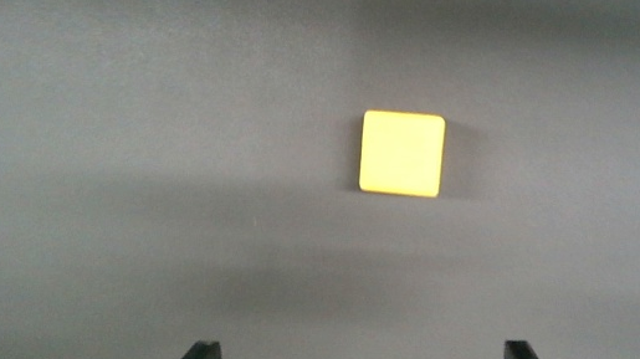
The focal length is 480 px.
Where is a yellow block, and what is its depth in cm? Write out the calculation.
Location: (402, 142)
Endpoints: (398, 194), (405, 114)
Apparent span = √((405 - 398)² + (194 - 114)²) = 80 px
Real span ≈ 5.0 cm
Depth = focal length · real span / apparent span = 480 · 5.0 / 80 = 30.0 cm
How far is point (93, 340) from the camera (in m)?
0.38
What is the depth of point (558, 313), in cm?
36.3
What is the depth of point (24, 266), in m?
0.37
